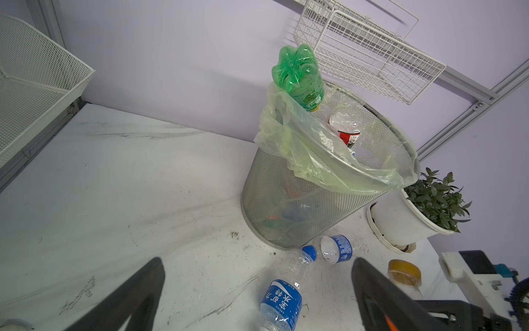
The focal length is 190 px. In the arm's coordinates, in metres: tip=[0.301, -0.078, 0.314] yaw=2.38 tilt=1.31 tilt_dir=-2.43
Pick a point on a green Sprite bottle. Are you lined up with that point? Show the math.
Green Sprite bottle: pixel (296, 76)
Spot straight below the gripper: below the picture
Error right in the picture: about 0.044 m
Error up in the picture: about 0.218 m
Picture right, in the arm's axes = (cos(yaw), sin(yaw)) = (cos(2.38), sin(2.38)) = (-0.724, 0.690)
Picture up, in the arm's axes = (-sin(yaw), cos(yaw)) = (-0.690, -0.724)
Move = error right * picture right + error up * picture up = 0.044 * (-0.724, 0.690) + 0.218 * (-0.690, -0.724) = (-0.182, -0.127) m
Goal = tip + move = (0.301, -0.078) + (-0.182, -0.127) = (0.119, -0.205) m
Length of the move = sqrt((-0.182)^2 + (-0.127)^2) = 0.222 m
Lined up (within 0.02 m)? 0.222 >= 0.02, so no
